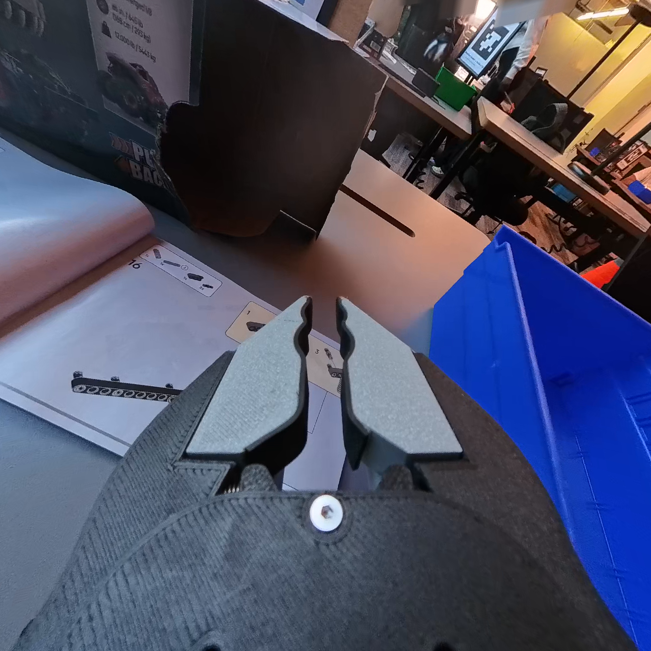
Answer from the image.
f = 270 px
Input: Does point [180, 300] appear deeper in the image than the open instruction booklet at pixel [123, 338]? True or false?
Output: true
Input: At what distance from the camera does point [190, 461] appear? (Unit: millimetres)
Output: 62mm
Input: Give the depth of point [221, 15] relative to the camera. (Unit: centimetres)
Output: 13.6cm
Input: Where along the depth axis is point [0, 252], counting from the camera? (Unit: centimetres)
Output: 13.4cm
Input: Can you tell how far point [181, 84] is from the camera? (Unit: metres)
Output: 0.157m
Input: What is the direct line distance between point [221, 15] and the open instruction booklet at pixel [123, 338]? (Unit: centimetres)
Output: 17.6cm
